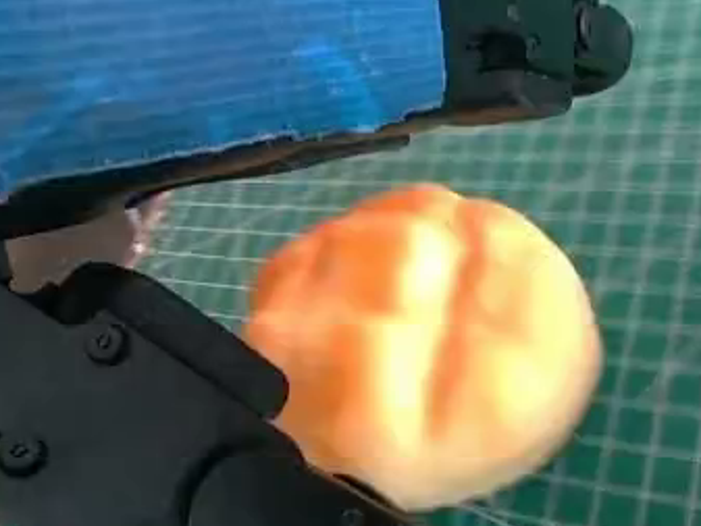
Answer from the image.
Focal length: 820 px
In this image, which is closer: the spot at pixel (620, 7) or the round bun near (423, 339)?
The round bun near (423, 339) is closer.
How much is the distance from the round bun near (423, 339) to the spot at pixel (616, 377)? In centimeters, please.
My estimate is 5.4 centimeters.
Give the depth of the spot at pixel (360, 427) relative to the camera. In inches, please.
The depth is 5.8 inches.
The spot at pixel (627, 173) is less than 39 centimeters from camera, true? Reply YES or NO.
YES
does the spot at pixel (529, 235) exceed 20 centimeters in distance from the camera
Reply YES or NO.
NO
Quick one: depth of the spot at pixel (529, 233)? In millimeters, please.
The camera is 165 millimeters from the spot at pixel (529, 233).
